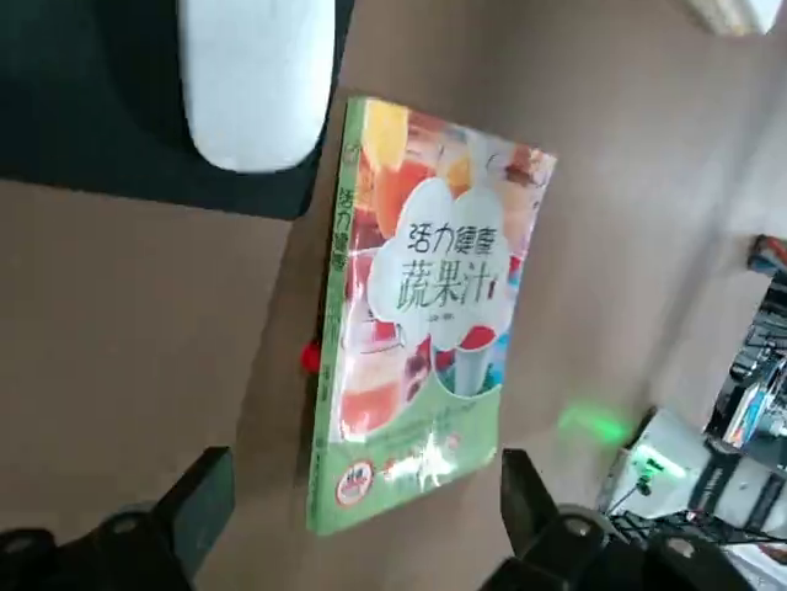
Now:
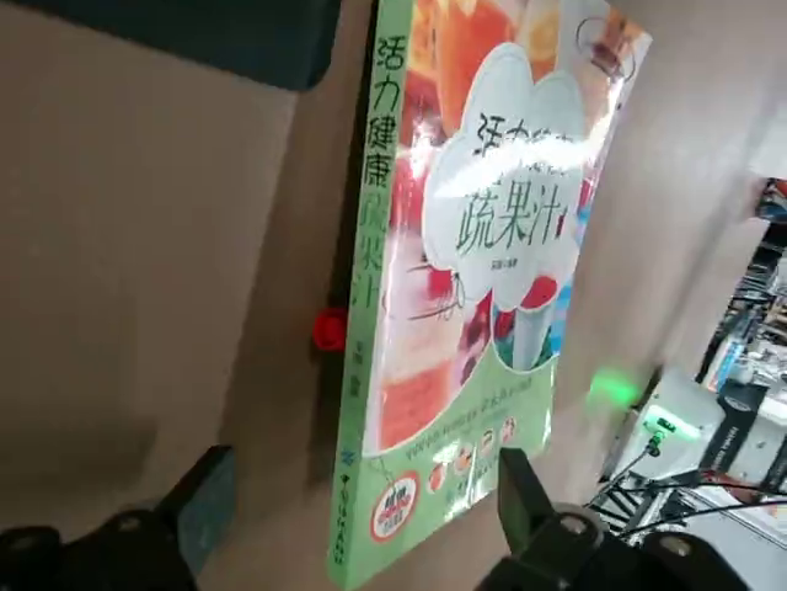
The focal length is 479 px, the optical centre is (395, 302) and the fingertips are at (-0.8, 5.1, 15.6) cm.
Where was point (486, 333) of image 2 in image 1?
[427, 365]
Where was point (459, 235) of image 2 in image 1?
[398, 299]
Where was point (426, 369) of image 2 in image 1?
[376, 387]
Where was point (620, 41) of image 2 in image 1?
[529, 163]
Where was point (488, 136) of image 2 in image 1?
[419, 235]
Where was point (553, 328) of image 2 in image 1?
[494, 365]
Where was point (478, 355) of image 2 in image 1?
[422, 381]
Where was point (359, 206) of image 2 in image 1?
[328, 283]
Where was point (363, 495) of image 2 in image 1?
[329, 469]
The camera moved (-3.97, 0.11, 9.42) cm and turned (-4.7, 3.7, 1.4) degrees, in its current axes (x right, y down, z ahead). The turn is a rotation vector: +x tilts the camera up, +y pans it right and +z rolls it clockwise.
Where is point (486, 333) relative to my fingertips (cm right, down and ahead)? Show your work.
In image 1: (427, 365)
Lens distortion: small
Without the rotation = (427, 365) rotated by (4.7, -3.7, -1.4) degrees = (397, 325)
Disparity in x = 397 - 486 = -89 px
Pixels from centre = 397 - 395 = 2 px
Depth = (focal length * move right - pixels from centre * move ahead) / disparity = (479 * (-3.97) - 2 * 9.42) / (-89) = (-1901.63 - 18.84) / (-89) = -1920.47 / (-89) = 21.6 cm
Right of the camera = (x - centre x) * depth / focal length = (486 - 395) * 21.6 / 479 = 4.1 cm
Down from the camera = (y - centre y) * depth / focal length = (333 - 302) * 21.6 / 479 = 1.4 cm
From the fingertips = (right, down, depth) - fingertips = (4.1, 1.4, 21.6) - (-0.8, 5.1, 15.6) = (4.9, -3.7, 6.0) cm
Between the fingers? no
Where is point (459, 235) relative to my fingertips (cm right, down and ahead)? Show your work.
In image 1: (398, 299)
Lens distortion: small
Without the rotation = (398, 299) rotated by (4.7, -3.7, -1.4) degrees = (366, 260)
Disparity in x = 366 - 459 = -93 px
Pixels from centre = 366 - 395 = -29 px
Depth = (focal length * move right - pixels from centre * move ahead) / disparity = (479 * (-3.97) - (-29) * 9.42) / (-93) = (-1901.63 - (-273.18)) / (-93) = -1628.45 / (-93) = 17.5 cm
Right of the camera = (x - centre x) * depth / focal length = (459 - 395) * 17.5 / 479 = 2.3 cm
Down from the camera = (y - centre y) * depth / focal length = (235 - 302) * 17.5 / 479 = -2.4 cm
From the fingertips = (right, down, depth) - fingertips = (2.3, -2.4, 17.5) - (-0.8, 5.1, 15.6) = (3.1, -7.5, 1.9) cm
Between the fingers? no
